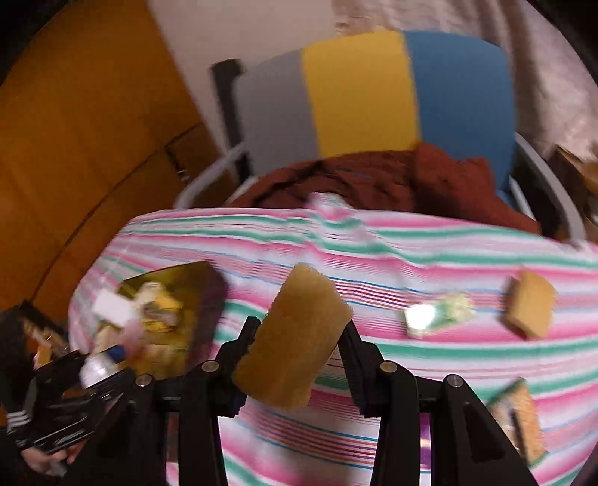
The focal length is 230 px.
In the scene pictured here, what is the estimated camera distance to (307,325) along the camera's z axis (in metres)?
0.079

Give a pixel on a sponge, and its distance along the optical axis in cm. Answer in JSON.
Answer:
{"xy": [295, 344], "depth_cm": 7.6}

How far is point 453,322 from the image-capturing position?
0.670 feet

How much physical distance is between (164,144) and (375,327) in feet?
4.517

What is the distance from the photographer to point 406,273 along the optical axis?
260 millimetres

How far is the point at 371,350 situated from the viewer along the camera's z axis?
85mm

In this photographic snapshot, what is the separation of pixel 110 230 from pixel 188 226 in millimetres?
719

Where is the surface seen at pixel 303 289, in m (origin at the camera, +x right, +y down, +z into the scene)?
(0.002, 0.010, 0.086)

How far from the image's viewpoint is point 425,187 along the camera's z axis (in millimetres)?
397

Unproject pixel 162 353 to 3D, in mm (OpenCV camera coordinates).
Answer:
(-205, 138, 287)

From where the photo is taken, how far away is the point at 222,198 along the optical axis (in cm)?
142.6

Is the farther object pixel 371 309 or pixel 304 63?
pixel 304 63

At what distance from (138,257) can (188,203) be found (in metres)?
0.310

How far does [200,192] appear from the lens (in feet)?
2.682

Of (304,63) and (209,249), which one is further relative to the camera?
(304,63)

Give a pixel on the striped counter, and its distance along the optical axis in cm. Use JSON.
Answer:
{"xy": [411, 359], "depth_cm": 20.0}

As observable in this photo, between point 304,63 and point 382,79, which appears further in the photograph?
point 304,63

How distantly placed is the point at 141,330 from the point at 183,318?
0.281 feet

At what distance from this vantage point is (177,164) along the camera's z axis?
1.141 m
